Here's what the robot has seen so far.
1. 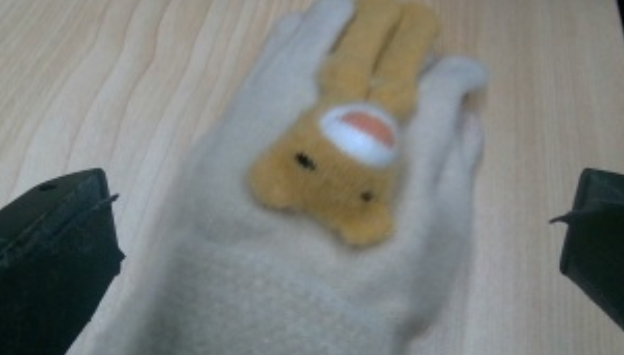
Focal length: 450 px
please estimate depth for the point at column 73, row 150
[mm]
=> 171mm
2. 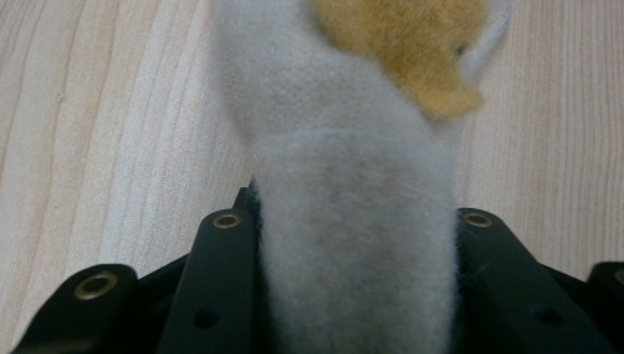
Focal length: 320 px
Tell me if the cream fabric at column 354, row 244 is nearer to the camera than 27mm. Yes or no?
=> no
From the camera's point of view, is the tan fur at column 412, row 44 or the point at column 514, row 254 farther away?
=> the tan fur at column 412, row 44
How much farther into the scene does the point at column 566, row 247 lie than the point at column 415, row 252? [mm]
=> 45mm
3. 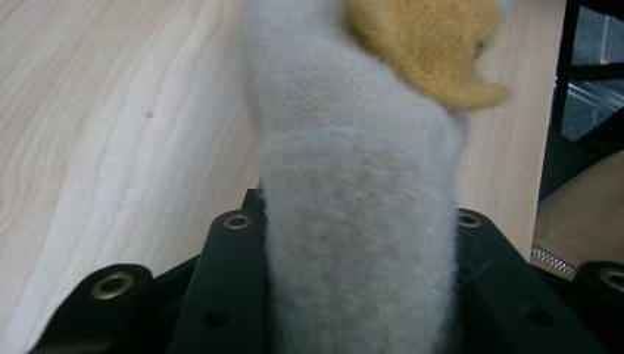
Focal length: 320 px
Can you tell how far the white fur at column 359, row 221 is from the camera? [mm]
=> 65mm
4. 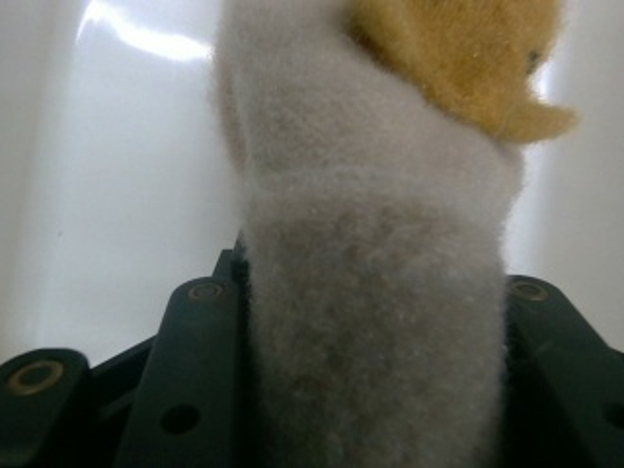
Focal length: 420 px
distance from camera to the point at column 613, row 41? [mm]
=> 184mm
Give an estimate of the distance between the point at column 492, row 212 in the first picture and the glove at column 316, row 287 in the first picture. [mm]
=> 99mm
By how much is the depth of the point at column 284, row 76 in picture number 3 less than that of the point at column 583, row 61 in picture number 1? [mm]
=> 156mm
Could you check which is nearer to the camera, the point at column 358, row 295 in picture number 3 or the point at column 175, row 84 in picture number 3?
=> the point at column 358, row 295 in picture number 3
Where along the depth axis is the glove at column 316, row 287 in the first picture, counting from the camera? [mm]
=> 111mm
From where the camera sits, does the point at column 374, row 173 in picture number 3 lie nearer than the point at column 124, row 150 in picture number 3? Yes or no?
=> yes
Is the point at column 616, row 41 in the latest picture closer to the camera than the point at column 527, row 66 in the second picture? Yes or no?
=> no
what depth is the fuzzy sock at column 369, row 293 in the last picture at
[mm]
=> 64mm
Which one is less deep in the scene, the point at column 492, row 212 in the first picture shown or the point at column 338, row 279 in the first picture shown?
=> the point at column 338, row 279 in the first picture shown
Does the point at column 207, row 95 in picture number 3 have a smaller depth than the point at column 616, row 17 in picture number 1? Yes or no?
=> yes
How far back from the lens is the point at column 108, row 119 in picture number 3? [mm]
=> 173mm
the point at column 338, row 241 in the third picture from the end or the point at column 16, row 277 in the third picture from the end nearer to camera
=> the point at column 338, row 241 in the third picture from the end
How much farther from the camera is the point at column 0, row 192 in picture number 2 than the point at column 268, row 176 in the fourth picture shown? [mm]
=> 34mm
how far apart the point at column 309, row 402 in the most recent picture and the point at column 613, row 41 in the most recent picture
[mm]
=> 211mm
